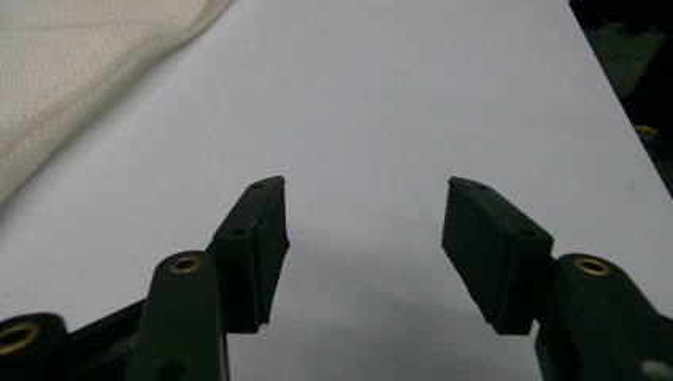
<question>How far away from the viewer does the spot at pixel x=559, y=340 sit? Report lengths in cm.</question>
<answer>I'd say 6.3cm.</answer>
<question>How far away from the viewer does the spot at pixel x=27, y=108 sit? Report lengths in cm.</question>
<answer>I'd say 18.6cm.</answer>
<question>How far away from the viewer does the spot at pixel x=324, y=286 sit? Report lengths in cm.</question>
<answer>I'd say 12.8cm.</answer>
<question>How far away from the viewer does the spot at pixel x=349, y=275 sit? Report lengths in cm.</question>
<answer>I'd say 13.0cm.</answer>
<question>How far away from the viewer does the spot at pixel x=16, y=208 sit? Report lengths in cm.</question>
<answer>I'd say 15.8cm.</answer>
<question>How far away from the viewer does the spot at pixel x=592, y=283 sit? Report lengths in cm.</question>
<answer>I'd say 6.1cm.</answer>
